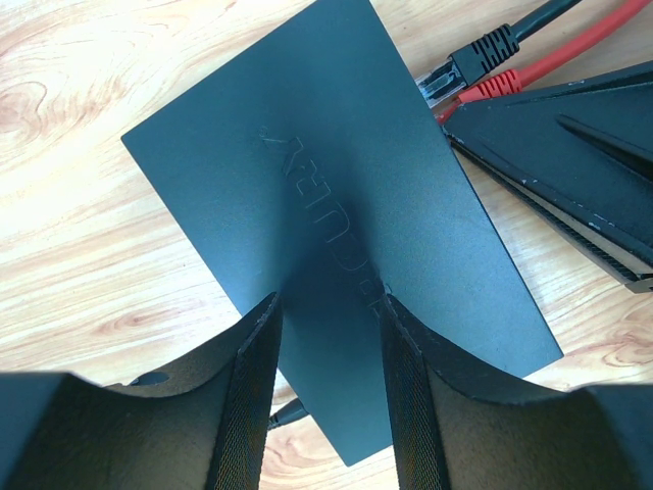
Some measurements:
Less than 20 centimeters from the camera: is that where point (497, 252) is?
Yep

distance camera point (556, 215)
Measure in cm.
12.6 centimeters or so.

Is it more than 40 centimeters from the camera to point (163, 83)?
Nope

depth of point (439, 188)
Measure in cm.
About 14.3 centimeters.

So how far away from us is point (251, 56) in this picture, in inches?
Estimated at 5.3 inches.

